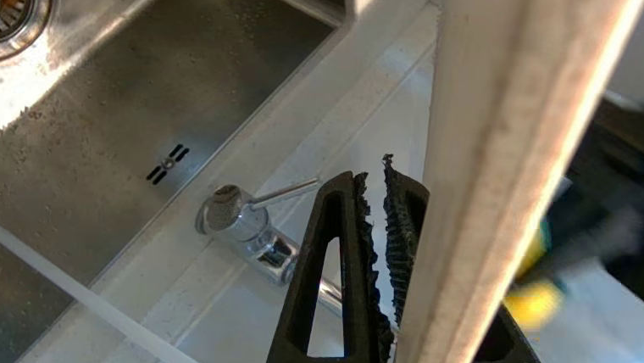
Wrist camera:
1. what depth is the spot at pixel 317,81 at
around 593 millimeters
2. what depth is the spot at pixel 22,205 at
around 507 millimeters
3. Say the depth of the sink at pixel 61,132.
around 537 millimeters
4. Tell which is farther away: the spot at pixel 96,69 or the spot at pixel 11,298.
the spot at pixel 96,69
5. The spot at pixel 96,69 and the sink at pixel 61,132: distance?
around 77 millimeters
